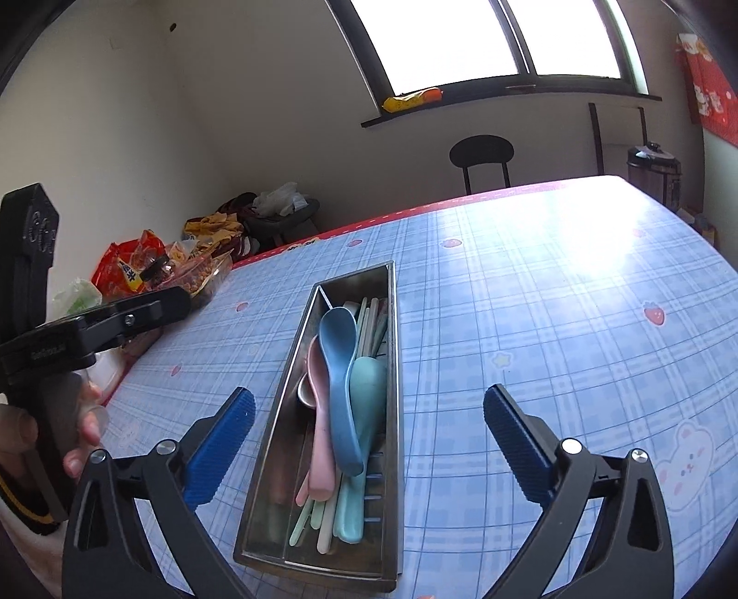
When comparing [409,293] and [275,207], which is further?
[275,207]

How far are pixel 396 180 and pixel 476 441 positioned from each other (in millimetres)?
1175

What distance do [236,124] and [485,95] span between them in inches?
44.98

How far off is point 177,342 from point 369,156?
103.6 centimetres

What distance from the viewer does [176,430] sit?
0.27 metres

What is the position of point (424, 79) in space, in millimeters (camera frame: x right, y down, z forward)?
(254, -1010, 940)

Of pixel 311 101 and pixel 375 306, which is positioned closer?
pixel 375 306

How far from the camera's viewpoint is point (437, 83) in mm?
942

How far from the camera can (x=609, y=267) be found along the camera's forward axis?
0.22m

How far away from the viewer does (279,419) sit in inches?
7.35

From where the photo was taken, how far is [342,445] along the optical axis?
161 mm

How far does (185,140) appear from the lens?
0.98m

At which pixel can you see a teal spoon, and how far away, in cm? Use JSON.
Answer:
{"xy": [365, 424], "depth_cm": 18.3}

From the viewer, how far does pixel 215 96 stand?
38.39 inches

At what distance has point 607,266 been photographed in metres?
0.22

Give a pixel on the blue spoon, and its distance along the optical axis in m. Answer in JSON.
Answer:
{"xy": [340, 369], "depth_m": 0.213}

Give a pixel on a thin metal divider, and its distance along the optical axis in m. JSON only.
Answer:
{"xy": [326, 295], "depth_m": 0.321}

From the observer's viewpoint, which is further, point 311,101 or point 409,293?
point 311,101

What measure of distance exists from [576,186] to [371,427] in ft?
1.71

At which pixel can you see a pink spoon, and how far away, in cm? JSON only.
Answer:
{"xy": [318, 406], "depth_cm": 19.6}

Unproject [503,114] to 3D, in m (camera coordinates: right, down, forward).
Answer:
(0.561, -0.796, 0.869)
